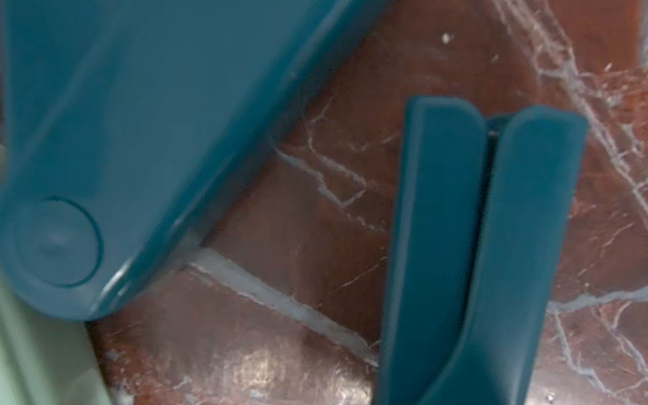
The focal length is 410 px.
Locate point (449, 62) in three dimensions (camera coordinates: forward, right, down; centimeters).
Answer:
(9.9, 3.1, -3.1)

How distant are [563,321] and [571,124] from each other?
0.186 ft

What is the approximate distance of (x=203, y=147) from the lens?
0.082 meters

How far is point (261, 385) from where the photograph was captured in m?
0.116

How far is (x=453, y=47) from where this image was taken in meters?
0.099

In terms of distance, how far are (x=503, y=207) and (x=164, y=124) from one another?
2.58 inches

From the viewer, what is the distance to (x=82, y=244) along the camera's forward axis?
87 millimetres

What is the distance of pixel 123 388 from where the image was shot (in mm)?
121

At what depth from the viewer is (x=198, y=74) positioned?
81 mm

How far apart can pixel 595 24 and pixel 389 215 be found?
6.5cm

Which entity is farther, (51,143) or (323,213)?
(323,213)

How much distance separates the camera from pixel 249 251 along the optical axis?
4.39 inches

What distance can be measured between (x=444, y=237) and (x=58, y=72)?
0.258 feet

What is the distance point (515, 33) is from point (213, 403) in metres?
0.122

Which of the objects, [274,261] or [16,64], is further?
[274,261]

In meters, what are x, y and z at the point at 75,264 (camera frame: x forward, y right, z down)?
(0.088, -0.048, 0.012)

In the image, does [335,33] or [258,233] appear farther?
[258,233]

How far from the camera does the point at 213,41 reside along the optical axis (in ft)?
0.262

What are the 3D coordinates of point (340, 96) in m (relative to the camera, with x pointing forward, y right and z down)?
(0.103, 0.005, -0.023)

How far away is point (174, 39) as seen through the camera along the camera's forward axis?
81 mm
